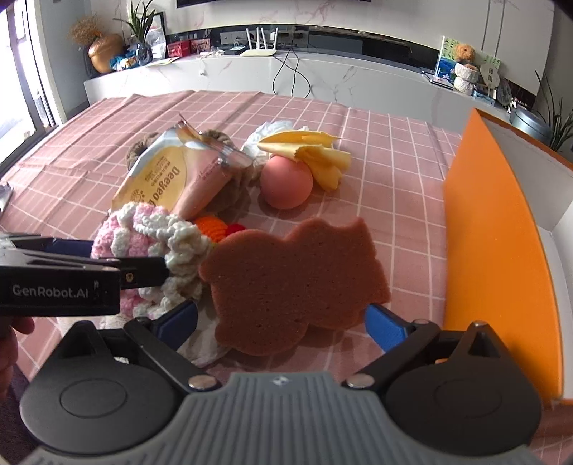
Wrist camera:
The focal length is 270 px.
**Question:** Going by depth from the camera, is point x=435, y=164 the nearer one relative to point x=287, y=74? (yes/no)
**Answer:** yes

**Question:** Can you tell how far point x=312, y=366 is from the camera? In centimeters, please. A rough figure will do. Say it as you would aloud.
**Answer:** eighteen centimetres

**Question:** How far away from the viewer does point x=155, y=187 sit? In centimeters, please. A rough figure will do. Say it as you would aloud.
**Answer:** twenty-two centimetres

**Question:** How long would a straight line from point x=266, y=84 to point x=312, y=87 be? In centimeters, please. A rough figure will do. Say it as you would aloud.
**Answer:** twenty-eight centimetres

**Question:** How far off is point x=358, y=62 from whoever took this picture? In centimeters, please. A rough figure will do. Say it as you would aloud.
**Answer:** one hundred twenty-six centimetres

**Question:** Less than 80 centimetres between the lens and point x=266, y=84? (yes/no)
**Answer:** no

